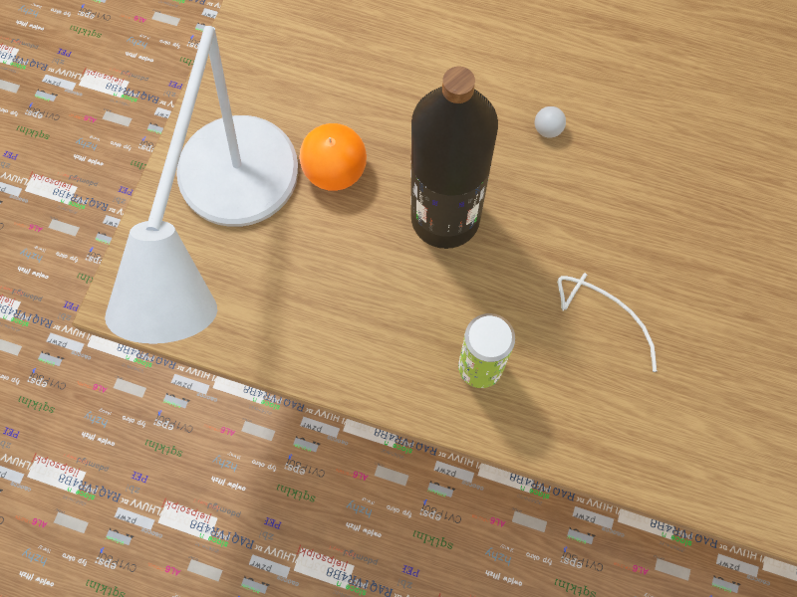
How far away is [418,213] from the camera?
3.382ft

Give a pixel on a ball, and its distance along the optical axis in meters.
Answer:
[550,121], 1.104 meters

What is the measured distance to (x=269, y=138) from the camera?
1.123 meters

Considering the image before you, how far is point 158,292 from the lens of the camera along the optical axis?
2.621ft

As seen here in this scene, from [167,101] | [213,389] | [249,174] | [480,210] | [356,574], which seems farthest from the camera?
[167,101]

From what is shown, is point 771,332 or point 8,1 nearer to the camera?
point 771,332

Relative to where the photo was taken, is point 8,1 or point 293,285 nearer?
point 293,285

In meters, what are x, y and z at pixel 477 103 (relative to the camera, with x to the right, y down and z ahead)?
(0.076, -0.187, 0.841)

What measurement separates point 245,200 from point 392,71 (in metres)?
0.270

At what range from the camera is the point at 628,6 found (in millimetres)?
1201

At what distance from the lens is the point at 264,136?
1.124 meters

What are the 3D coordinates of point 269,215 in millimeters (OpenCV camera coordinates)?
(-162, -105, 1098)

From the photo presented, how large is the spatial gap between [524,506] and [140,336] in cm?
101.5

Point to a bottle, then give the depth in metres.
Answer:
[451, 159], 0.869 metres

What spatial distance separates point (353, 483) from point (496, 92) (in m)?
0.821

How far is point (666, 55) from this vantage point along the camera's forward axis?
1.176m

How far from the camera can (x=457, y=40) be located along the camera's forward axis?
1.187m

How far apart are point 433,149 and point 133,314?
329 mm

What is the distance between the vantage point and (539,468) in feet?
3.294
